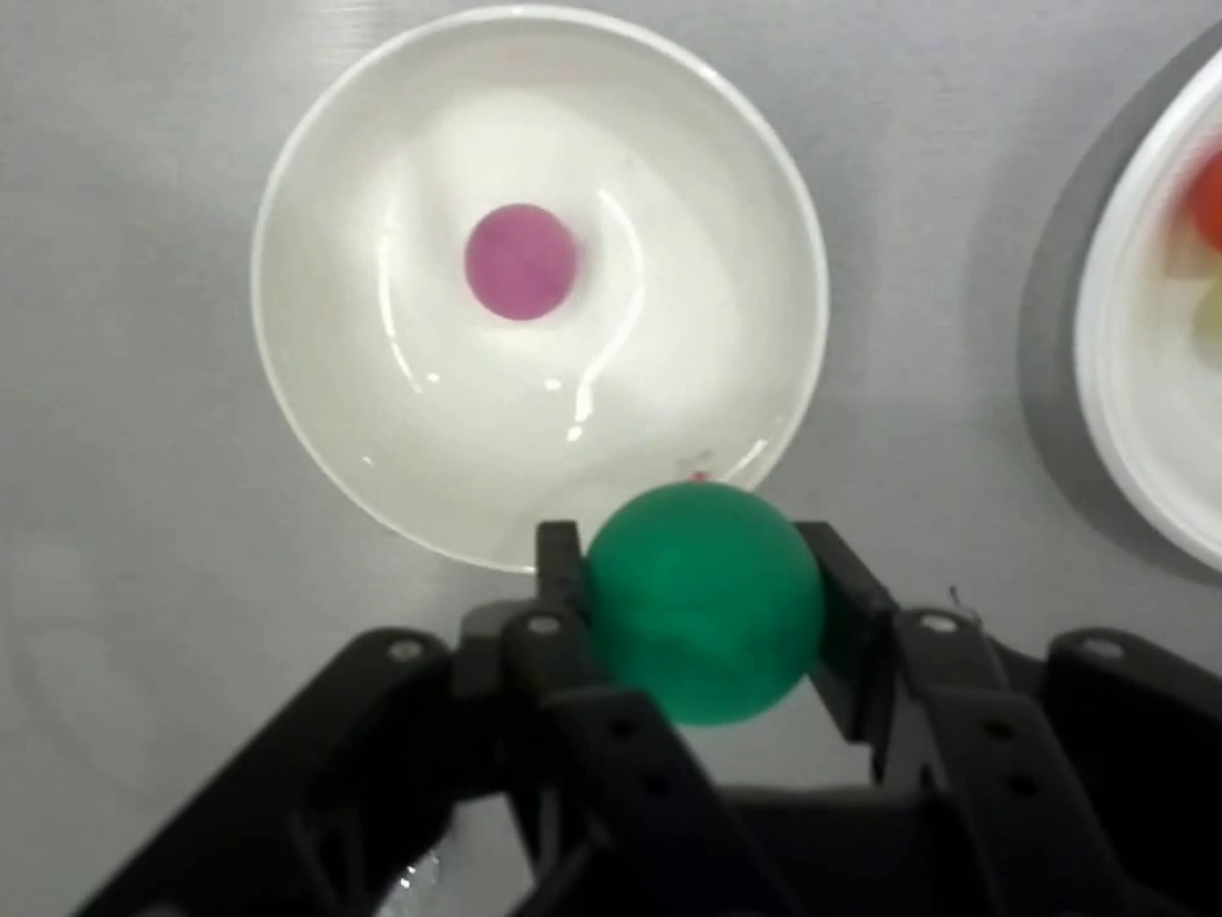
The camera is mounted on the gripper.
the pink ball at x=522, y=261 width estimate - 3.9 cm
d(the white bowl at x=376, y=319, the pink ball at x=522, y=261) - 6.0 cm
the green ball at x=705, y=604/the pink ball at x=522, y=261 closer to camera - the green ball
